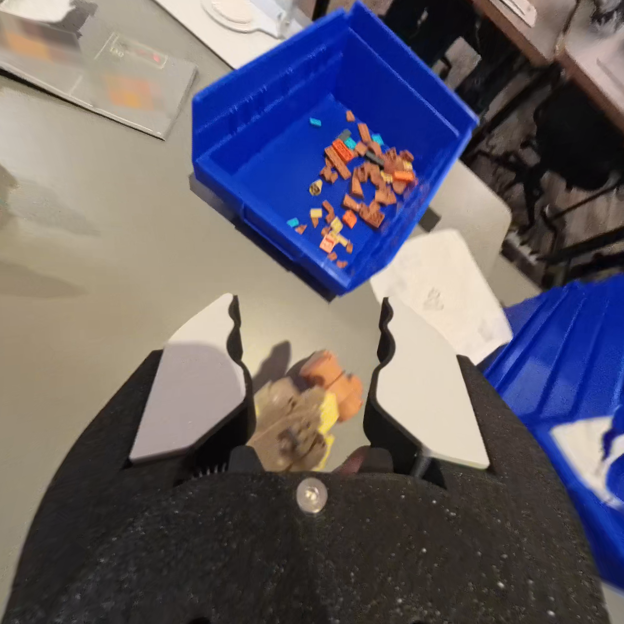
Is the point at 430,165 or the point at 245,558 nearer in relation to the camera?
the point at 245,558

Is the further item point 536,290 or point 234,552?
point 536,290

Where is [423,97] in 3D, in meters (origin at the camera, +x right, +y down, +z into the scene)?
(0.150, -0.289, 0.353)

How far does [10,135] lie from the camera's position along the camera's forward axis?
25.5 cm

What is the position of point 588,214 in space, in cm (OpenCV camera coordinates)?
(236.2, -82.9, 223.7)

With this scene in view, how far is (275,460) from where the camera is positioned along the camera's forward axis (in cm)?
19.8

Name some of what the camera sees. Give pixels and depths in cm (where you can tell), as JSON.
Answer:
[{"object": "instruction booklet", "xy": [101, 67]}, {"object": "grey table", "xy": [101, 270], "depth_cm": 25.3}, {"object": "white paper bag", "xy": [439, 290], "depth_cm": 37.2}, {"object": "blue bin", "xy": [236, 141], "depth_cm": 28.7}]

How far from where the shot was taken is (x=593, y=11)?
1.179 meters

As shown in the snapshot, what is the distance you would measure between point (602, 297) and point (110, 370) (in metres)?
0.564

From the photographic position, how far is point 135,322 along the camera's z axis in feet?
0.824

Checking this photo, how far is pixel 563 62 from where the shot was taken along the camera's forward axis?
3.286ft

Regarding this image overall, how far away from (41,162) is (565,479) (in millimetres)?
584

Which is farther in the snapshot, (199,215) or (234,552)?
(199,215)

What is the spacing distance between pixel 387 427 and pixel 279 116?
38.1 centimetres

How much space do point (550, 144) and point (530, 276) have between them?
779 mm

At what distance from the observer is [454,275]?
1.245ft

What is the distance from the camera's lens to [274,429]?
0.655 ft

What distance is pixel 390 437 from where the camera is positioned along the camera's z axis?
69mm
